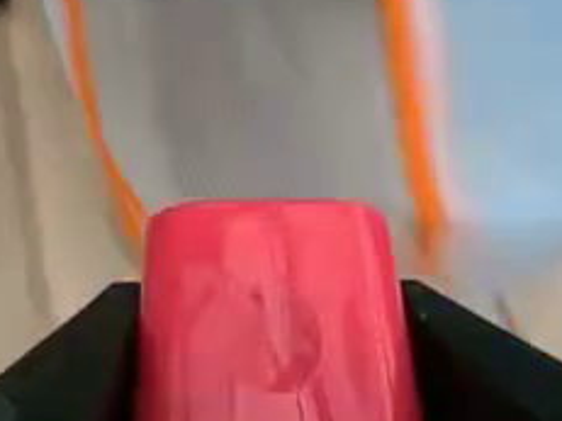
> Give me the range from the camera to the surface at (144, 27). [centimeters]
roughly 30.0 cm
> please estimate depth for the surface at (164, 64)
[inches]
roughly 11.7 in
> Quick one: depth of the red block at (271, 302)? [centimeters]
roughly 8.8 cm
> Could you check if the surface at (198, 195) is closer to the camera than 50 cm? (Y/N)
Y
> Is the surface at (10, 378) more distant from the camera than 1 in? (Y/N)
Y
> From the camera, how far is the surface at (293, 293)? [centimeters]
roughly 8.9 cm
